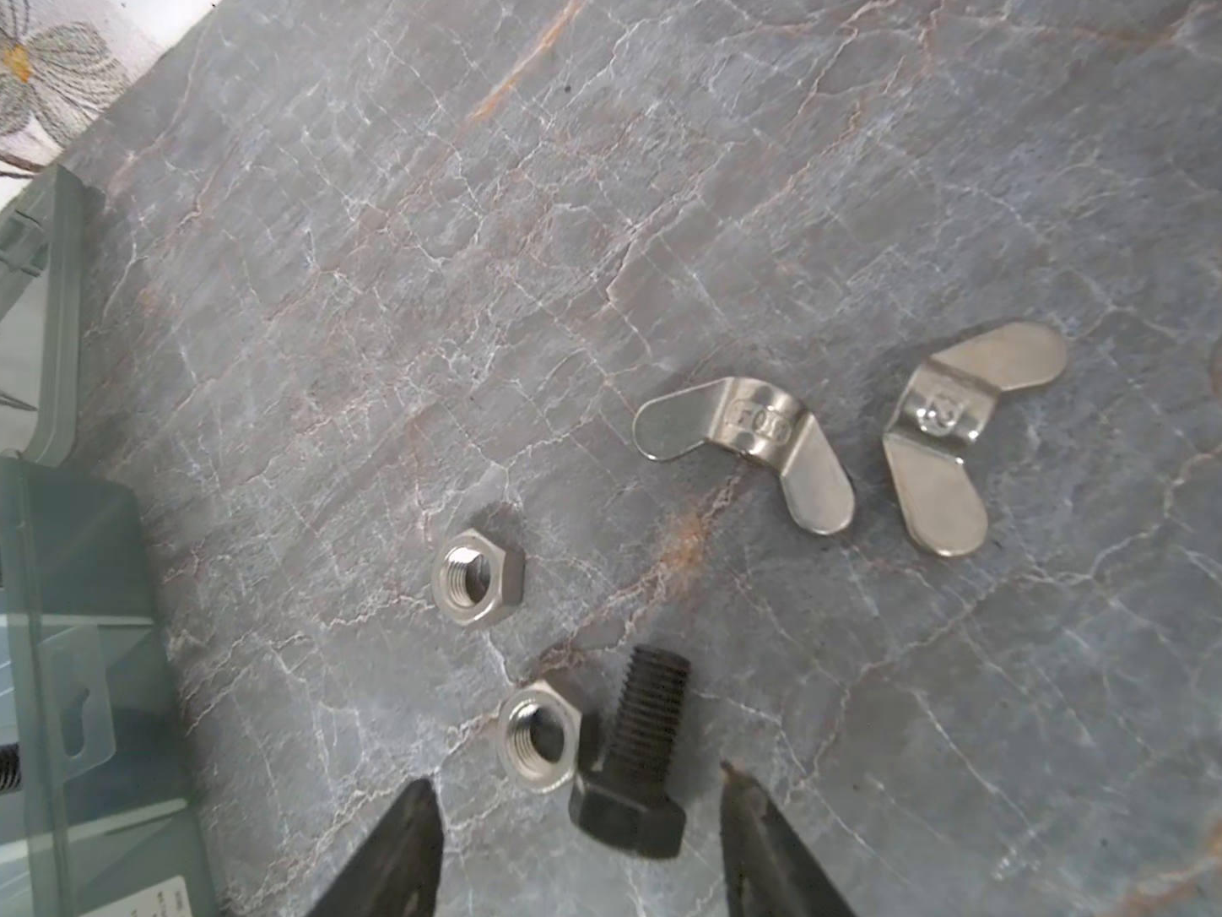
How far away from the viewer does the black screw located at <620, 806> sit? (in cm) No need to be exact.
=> 12cm.
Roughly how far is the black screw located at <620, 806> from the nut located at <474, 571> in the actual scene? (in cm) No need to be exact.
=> 8cm.
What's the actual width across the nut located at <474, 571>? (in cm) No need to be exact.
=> 3cm.
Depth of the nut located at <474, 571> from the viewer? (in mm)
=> 173mm.
